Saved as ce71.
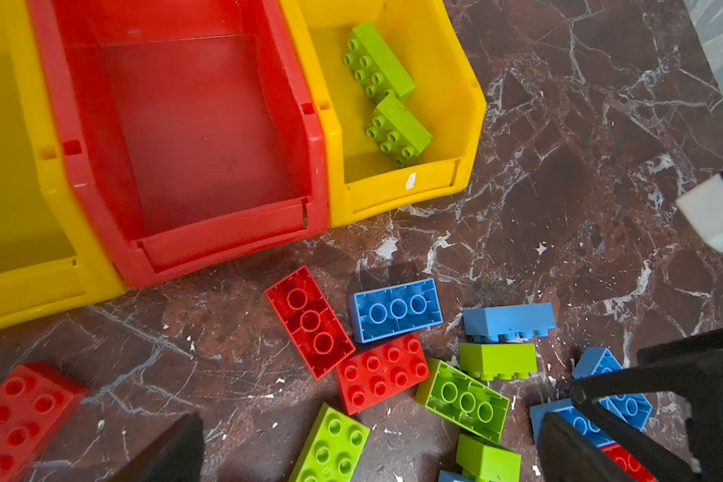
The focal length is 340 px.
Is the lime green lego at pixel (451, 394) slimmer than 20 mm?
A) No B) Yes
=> A)
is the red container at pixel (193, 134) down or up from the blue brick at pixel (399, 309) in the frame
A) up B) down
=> A)
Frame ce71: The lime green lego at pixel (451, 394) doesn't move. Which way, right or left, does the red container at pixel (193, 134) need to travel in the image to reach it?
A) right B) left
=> A)
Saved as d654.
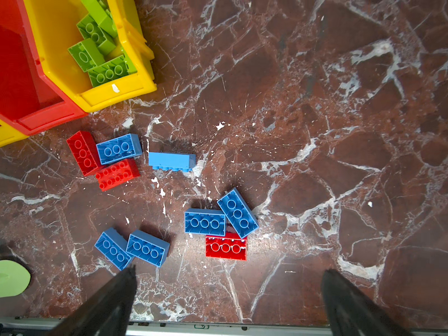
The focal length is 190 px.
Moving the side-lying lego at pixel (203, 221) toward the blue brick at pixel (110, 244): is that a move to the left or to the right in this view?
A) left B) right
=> A)
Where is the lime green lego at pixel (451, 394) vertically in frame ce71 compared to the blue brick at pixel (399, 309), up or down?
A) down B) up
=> A)
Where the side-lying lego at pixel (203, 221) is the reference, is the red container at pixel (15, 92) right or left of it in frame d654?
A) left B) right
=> A)
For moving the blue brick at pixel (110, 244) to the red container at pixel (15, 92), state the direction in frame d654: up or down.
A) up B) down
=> A)
